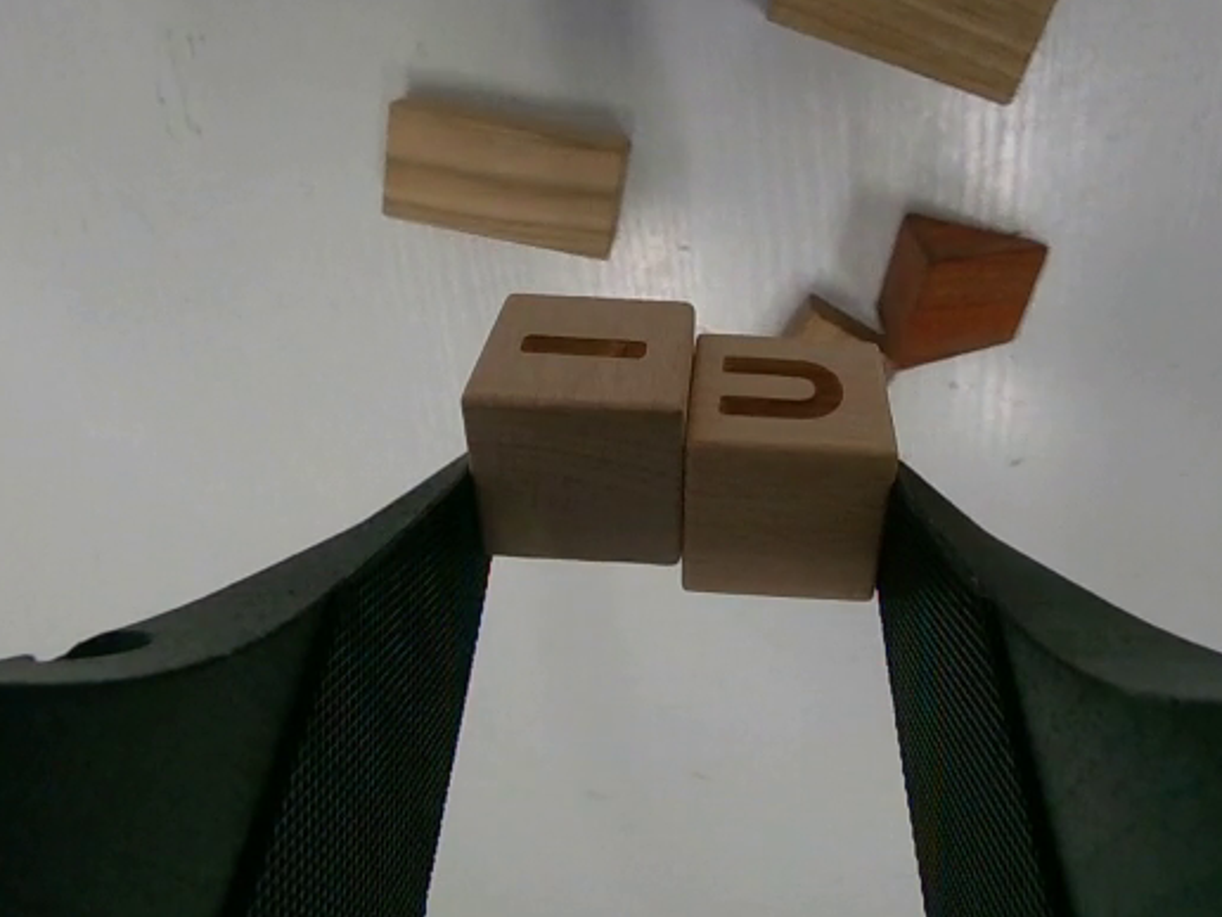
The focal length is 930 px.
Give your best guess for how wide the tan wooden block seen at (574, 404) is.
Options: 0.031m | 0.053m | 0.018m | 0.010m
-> 0.031m
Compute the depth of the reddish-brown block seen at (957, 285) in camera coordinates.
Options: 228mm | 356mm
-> 228mm
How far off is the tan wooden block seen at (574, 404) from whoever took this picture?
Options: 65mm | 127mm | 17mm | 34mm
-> 127mm
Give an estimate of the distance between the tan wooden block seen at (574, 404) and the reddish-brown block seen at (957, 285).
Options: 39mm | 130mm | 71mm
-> 130mm
